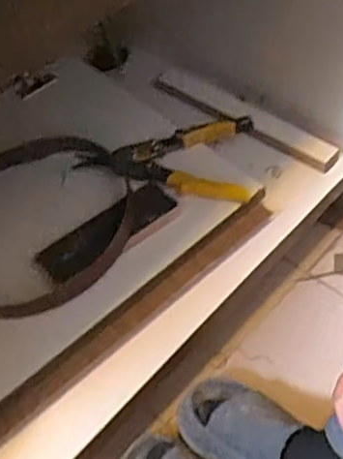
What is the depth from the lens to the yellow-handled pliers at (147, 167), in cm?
79.2
